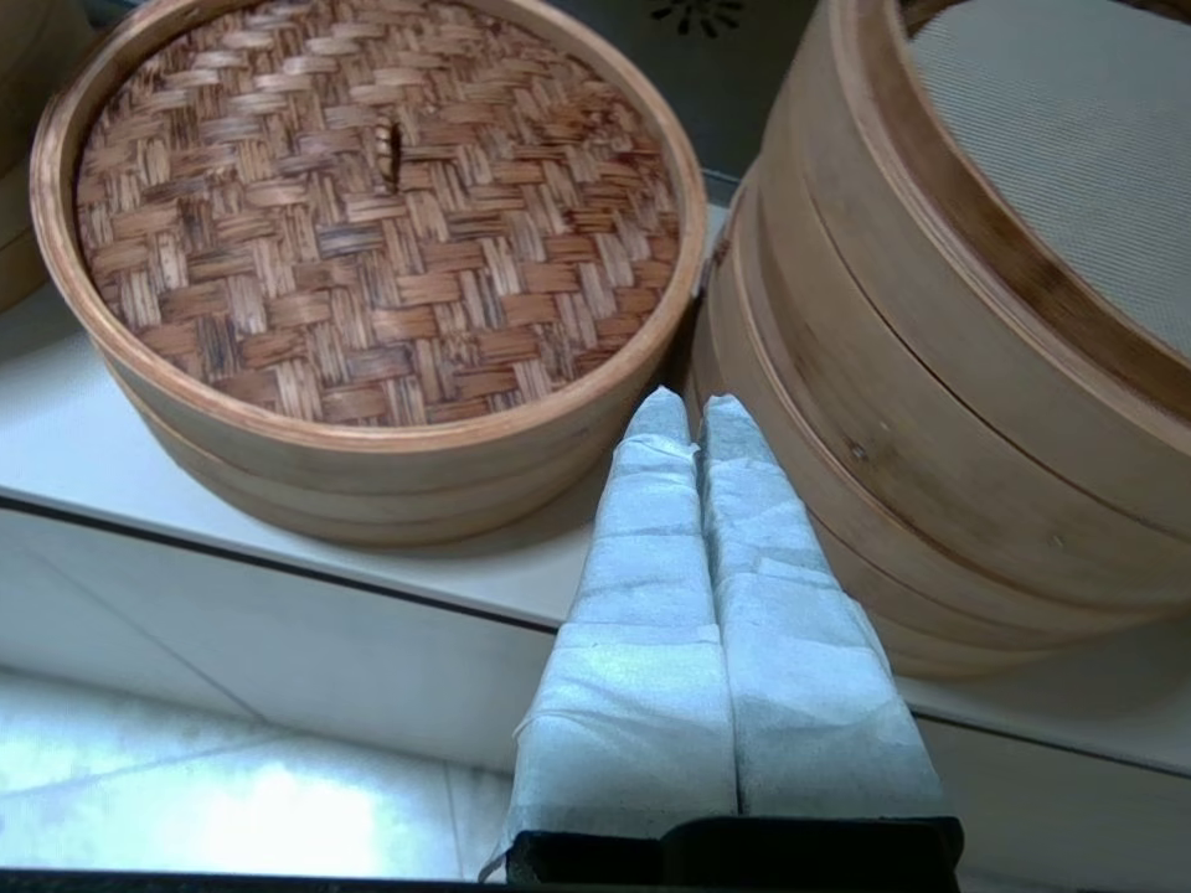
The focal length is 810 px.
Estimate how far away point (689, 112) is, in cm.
54.4
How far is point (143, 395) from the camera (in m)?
0.29
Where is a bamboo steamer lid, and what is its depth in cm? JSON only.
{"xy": [372, 211], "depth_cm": 32.3}
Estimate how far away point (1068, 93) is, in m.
0.28
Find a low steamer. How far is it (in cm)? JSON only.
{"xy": [372, 479], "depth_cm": 29.9}
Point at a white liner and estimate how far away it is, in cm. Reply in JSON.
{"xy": [1166, 182], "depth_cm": 27.7}
